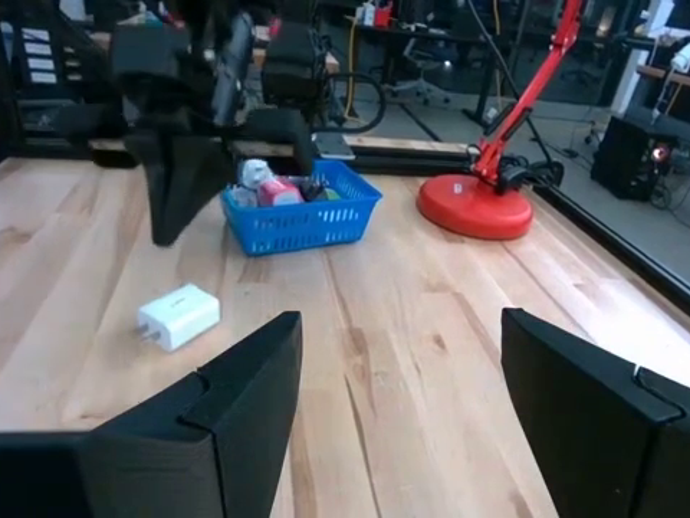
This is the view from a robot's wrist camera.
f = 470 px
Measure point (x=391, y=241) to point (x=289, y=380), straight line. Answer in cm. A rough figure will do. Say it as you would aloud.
forty-three centimetres
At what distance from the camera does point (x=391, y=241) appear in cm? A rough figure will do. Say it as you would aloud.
fifty-two centimetres
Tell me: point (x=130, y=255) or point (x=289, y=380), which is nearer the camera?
point (x=289, y=380)
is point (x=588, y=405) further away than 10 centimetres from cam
nope
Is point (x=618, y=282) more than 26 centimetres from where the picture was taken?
yep
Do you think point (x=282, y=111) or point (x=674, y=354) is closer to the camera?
point (x=282, y=111)
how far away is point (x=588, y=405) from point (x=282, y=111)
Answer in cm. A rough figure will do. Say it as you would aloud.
thirty centimetres
